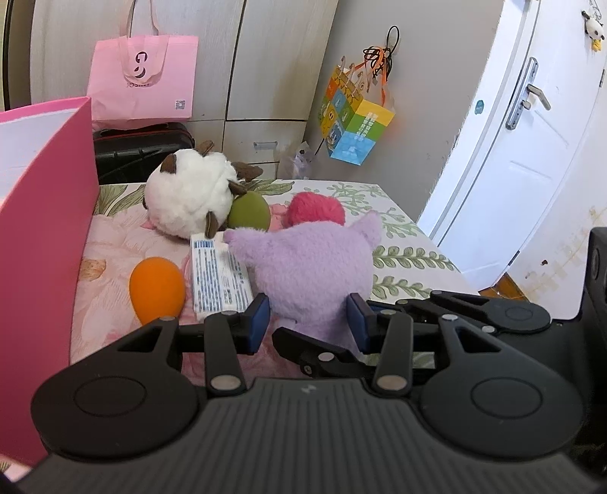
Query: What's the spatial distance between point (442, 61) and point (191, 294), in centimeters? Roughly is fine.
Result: 69 cm
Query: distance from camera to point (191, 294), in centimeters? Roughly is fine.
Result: 19 cm
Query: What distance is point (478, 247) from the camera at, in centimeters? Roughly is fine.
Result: 92 cm
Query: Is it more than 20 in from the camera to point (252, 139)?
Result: yes
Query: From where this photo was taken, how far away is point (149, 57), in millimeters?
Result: 566 mm
